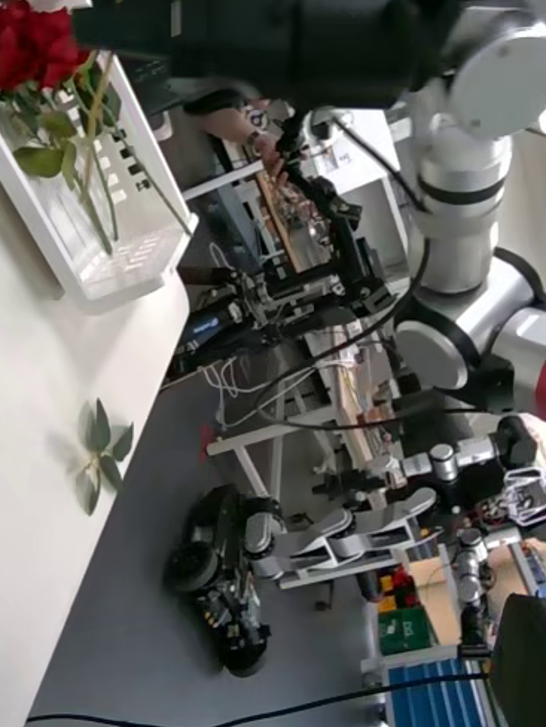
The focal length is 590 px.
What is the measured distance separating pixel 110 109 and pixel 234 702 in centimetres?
236.1

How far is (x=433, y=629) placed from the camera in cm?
465.7

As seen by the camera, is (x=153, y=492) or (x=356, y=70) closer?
(x=356, y=70)

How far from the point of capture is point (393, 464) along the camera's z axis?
2265 mm

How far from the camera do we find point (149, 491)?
7.326ft

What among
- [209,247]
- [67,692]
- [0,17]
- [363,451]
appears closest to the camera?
[0,17]

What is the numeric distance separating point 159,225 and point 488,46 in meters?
0.58

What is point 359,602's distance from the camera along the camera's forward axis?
5.01 m

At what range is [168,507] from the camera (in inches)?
92.46

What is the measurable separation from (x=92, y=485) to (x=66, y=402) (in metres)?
0.09

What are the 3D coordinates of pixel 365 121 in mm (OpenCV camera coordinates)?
(452, -1192, 2811)

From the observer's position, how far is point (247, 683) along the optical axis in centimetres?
254.8

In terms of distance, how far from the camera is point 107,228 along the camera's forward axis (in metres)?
0.78

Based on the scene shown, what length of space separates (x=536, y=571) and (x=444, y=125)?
522.2cm

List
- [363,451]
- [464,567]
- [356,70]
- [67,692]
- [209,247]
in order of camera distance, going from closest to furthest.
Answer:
[356,70]
[67,692]
[464,567]
[363,451]
[209,247]

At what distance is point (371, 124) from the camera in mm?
2820

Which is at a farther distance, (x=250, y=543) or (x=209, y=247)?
(x=209, y=247)

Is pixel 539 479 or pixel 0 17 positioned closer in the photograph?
pixel 0 17

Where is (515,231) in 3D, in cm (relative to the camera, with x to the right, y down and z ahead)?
(228.8, -126.1, 556.3)

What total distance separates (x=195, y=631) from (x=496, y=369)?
2095 millimetres

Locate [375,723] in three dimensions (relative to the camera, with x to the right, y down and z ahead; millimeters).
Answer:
(714, 2525, 4286)

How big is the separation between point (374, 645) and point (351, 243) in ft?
14.55

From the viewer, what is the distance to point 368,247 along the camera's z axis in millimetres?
1278
